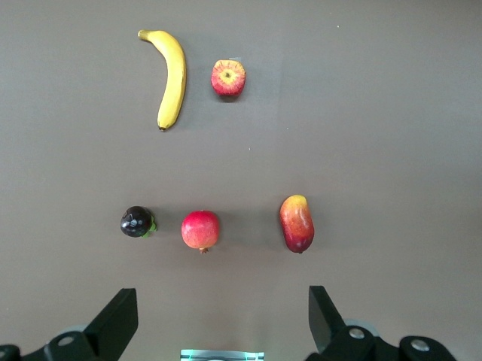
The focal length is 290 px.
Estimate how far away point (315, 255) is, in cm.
64.9
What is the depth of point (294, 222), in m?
0.583
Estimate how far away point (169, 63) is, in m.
0.546
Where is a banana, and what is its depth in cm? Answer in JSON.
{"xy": [163, 40], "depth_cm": 54.3}
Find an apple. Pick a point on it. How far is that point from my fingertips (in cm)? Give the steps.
Where the fingertips would meet: at (225, 293), depth ≈ 16.4 cm
Apple: at (228, 75), depth ≈ 52.5 cm
Forward = object depth − fingertip depth = 52.5 − 16.4 = 36.1 cm
Right of the fingertips ≈ -1.6 cm
Down from the fingertips ≈ -25.7 cm
Total distance = √(forward² + right² + down²) = √(36.1² + (-1.6)² + (-25.7)²) = 44.3 cm
